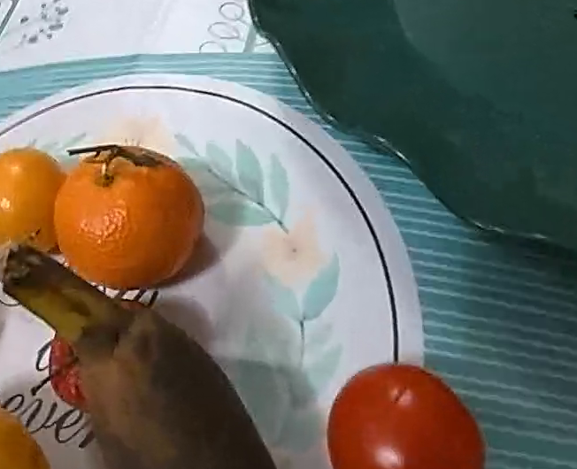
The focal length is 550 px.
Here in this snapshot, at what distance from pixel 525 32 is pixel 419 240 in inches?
3.86

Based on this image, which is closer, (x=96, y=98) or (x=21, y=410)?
(x=21, y=410)

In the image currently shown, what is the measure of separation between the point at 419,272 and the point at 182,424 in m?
0.08

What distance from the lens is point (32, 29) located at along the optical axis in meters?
0.22

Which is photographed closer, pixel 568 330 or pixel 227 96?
pixel 568 330

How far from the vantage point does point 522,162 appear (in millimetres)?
149

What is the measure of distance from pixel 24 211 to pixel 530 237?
0.13m

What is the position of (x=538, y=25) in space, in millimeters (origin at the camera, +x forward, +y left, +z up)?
(178, -93, 83)

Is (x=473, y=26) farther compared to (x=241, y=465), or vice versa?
(x=473, y=26)

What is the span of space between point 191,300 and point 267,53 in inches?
3.77

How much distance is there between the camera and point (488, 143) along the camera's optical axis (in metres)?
0.15

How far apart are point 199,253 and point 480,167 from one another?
8.2cm

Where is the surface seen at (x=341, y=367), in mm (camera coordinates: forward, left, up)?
(133, -14, -33)

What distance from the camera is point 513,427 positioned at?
0.12 metres

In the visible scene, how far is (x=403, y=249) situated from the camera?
14.7cm

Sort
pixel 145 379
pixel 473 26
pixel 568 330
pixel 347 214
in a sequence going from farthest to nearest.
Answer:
1. pixel 473 26
2. pixel 347 214
3. pixel 568 330
4. pixel 145 379

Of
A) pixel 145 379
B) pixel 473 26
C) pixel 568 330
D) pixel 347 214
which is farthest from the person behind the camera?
pixel 473 26

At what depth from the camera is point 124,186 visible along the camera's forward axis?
5.00 inches

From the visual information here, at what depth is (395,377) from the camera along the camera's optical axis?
107 mm

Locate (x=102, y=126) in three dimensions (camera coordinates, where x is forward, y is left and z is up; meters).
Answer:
(0.181, 0.063, 0.040)

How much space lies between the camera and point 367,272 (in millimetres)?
144

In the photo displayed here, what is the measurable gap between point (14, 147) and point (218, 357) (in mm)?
117

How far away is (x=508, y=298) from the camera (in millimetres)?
137
